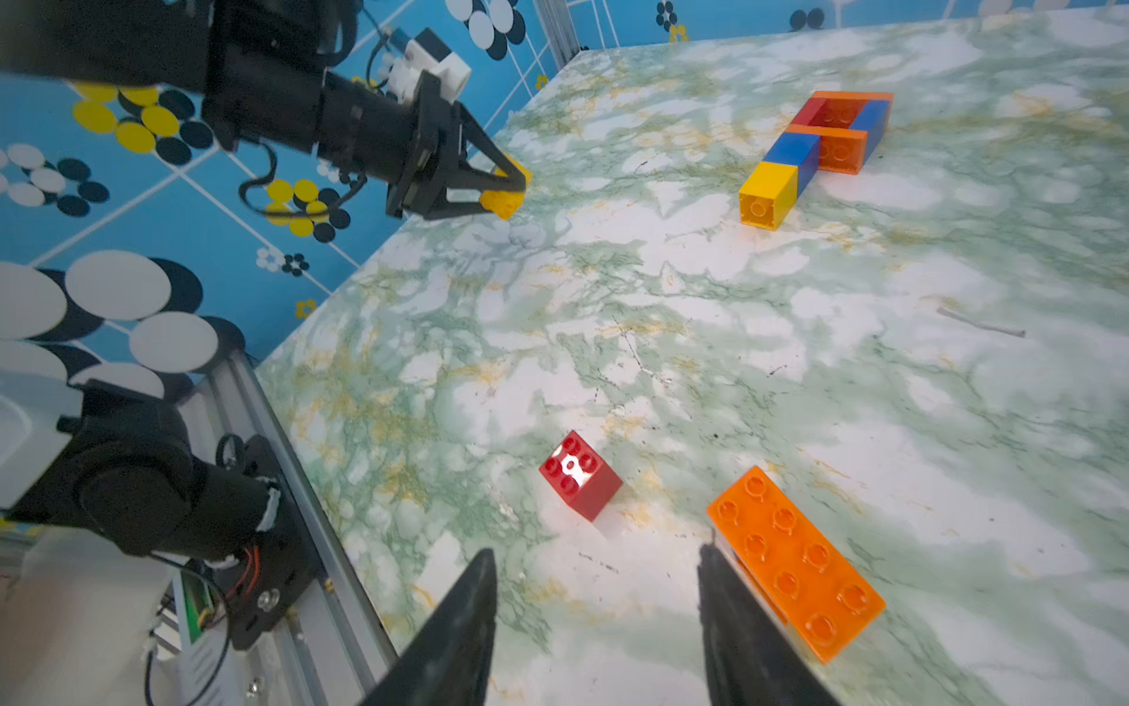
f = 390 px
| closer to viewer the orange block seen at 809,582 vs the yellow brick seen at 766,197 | The orange block |
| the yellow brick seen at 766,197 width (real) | 0.050 meters |
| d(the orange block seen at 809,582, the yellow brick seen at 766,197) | 0.260 meters |
